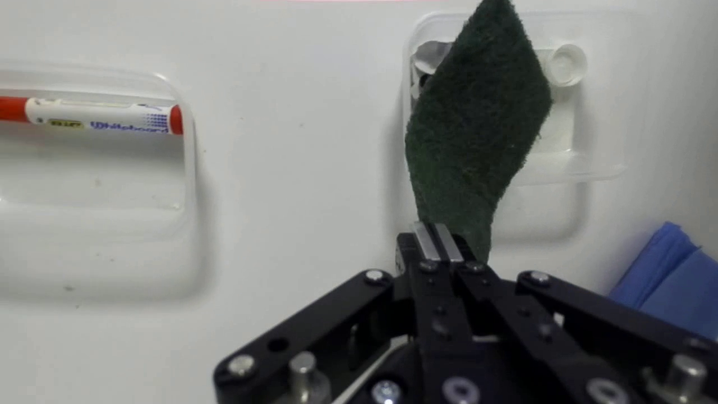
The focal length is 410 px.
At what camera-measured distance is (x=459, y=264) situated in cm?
13.4

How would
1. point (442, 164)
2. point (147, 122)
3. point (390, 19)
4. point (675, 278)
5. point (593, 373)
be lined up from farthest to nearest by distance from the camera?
point (675, 278) → point (390, 19) → point (147, 122) → point (442, 164) → point (593, 373)

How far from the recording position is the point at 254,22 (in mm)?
286

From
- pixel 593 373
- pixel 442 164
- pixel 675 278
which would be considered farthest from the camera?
pixel 675 278

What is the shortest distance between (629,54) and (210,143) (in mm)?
334

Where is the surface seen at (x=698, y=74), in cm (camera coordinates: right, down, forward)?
(27.9, -10.7, 34.1)

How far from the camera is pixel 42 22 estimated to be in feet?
0.885

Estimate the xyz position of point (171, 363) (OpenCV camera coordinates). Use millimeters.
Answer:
(-154, 131, 336)

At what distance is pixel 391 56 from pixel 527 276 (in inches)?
8.68

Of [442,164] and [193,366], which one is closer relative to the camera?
[442,164]

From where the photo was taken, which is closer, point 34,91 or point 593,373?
point 593,373

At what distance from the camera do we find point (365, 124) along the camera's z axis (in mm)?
312

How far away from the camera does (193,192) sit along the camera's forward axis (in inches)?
12.07

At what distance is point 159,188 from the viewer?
30.3 centimetres

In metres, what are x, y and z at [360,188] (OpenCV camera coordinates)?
(0.000, -0.012, 0.323)

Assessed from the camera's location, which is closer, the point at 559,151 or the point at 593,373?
the point at 593,373

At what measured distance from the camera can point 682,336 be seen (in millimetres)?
101

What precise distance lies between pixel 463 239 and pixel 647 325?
0.203 feet

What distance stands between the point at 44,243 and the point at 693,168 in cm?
52.9

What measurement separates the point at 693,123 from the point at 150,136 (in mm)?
437

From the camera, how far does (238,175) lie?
309mm

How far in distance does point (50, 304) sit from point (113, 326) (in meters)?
0.047

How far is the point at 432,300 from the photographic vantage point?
0.346 feet
